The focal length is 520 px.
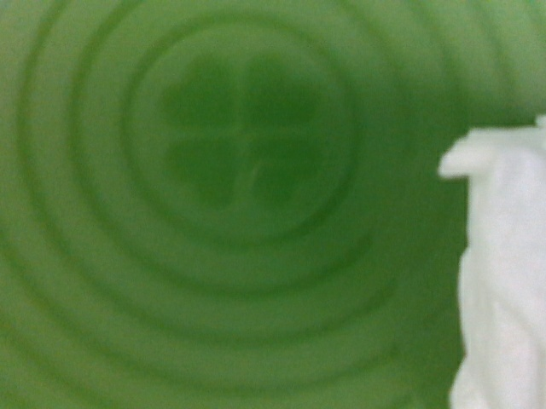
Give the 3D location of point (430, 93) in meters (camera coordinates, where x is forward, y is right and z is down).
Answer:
(0.074, 0.022, -0.016)

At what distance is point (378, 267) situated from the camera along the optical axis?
0.246 ft

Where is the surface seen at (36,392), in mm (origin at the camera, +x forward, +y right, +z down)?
(76, -35, 27)

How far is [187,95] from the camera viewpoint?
75 mm

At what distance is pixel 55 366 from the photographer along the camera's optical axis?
2.99 inches

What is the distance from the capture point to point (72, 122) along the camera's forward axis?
75mm

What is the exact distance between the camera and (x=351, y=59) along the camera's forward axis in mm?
74

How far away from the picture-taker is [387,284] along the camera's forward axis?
0.075 meters

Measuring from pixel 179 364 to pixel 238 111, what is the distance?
38 mm

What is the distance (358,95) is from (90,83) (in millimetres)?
38

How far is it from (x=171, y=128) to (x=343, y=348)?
0.040 metres

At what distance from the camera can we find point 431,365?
0.075 m

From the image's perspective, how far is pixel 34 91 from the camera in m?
0.075

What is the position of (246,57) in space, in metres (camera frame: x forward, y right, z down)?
(0.074, -0.004, -0.021)

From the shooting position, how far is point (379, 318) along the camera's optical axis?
7.5 centimetres
